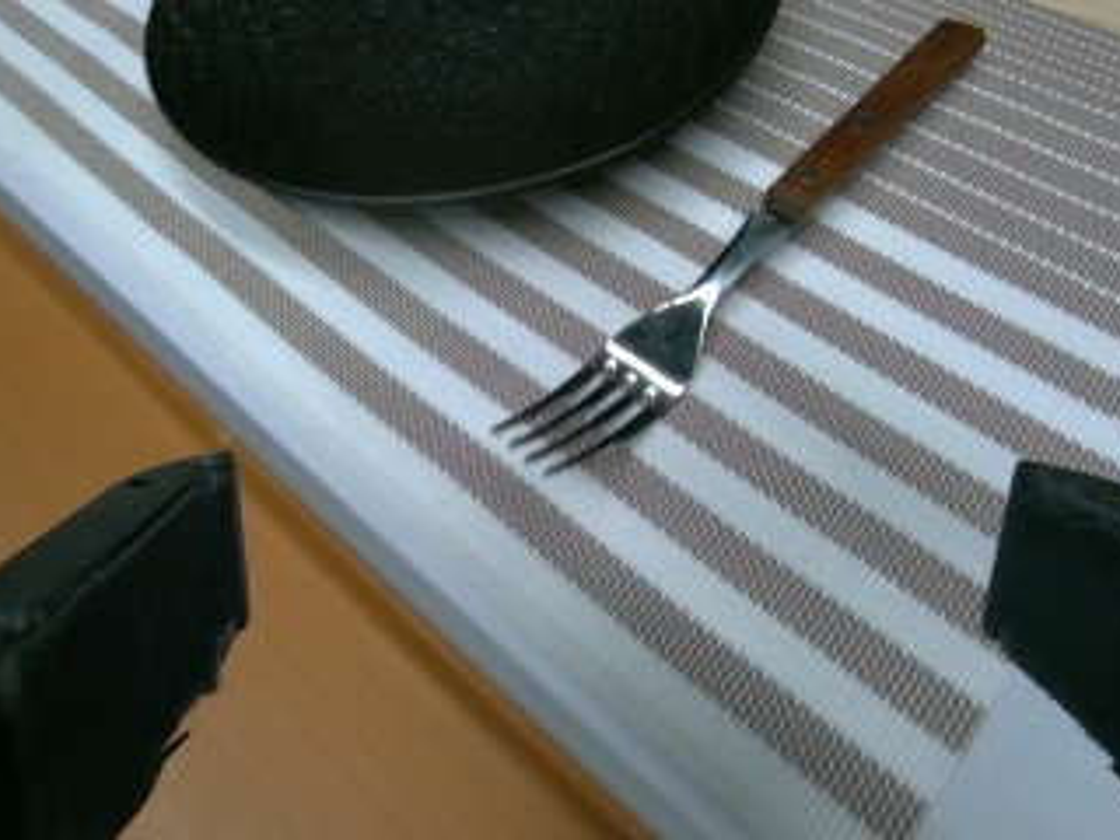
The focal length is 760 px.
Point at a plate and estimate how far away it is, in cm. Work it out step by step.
Location: (453, 82)
Endpoints: (159, 101), (712, 101)
Size in the image = 712 − 159 = 553 px
Physical size ≈ 16.6 cm
Distance from the camera = focal length × physical size ÷ size in the image = 760 × 16.6 ÷ 553 = 22.8 cm
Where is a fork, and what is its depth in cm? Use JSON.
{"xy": [743, 246], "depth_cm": 20.4}
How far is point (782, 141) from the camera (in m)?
0.23
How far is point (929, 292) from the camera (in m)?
0.20
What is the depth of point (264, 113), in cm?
23.8
